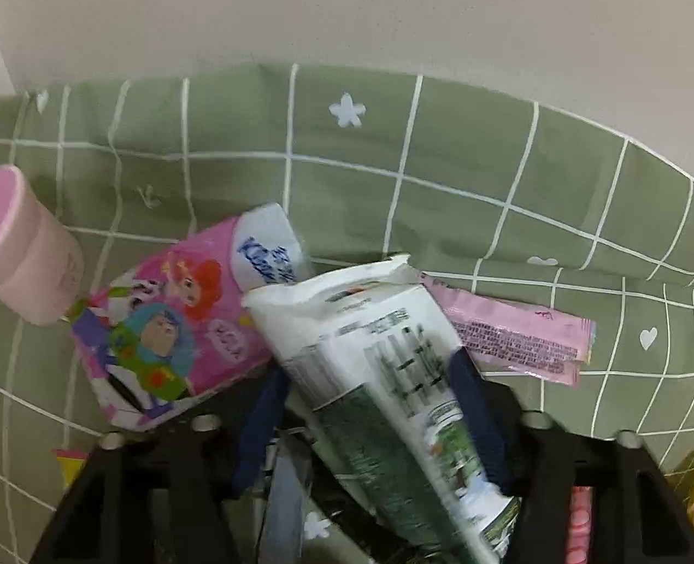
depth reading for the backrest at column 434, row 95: Not in the image.
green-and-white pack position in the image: column 399, row 409
